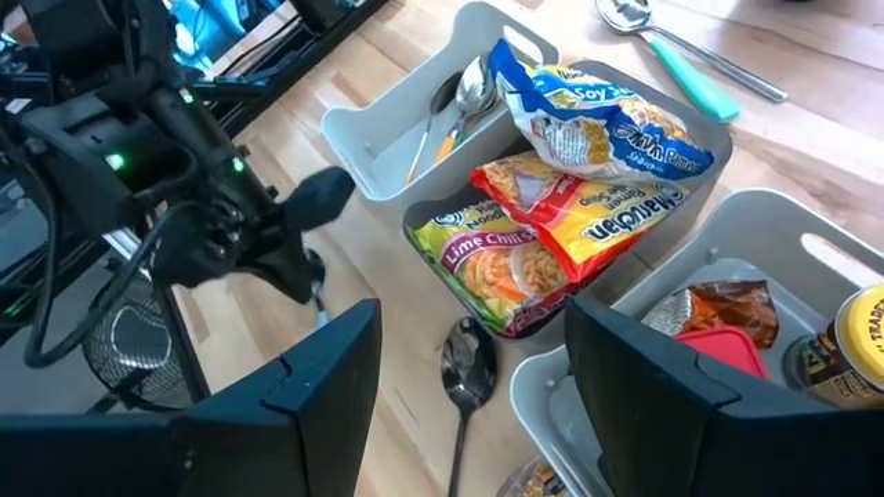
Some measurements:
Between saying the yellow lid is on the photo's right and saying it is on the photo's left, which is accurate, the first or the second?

the first

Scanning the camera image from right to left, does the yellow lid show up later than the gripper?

no

